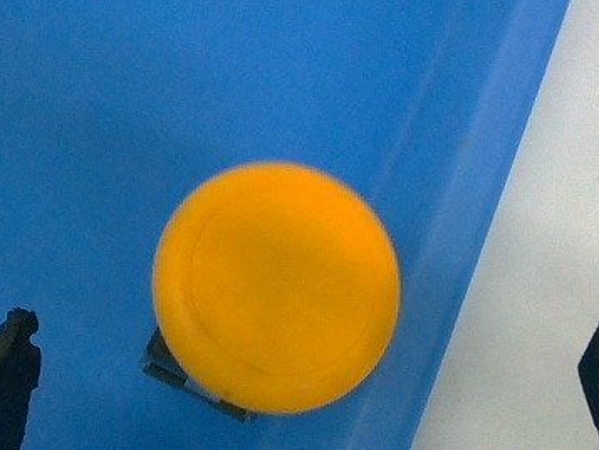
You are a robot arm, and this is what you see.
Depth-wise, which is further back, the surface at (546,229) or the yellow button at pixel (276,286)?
the surface at (546,229)
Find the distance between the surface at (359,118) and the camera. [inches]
around 7.8 in
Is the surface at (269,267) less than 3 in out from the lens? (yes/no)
no
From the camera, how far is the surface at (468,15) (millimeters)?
around 207 mm
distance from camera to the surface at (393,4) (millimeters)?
around 210 mm
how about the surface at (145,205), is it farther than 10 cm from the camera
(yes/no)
yes
